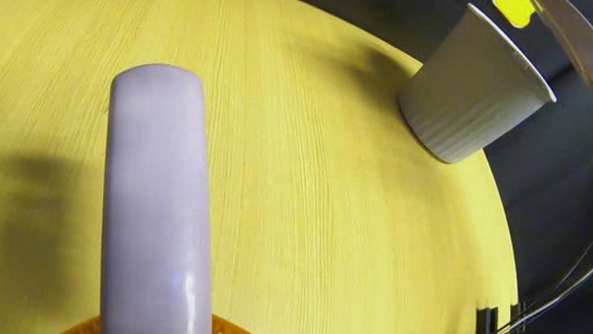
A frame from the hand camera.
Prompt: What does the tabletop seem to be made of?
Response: Wood or wood-look laminate

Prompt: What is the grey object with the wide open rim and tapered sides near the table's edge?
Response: It looks like a cup or small pot.

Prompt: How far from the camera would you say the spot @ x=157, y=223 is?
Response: 0.101 m

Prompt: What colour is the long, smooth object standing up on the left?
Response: Pale lilac

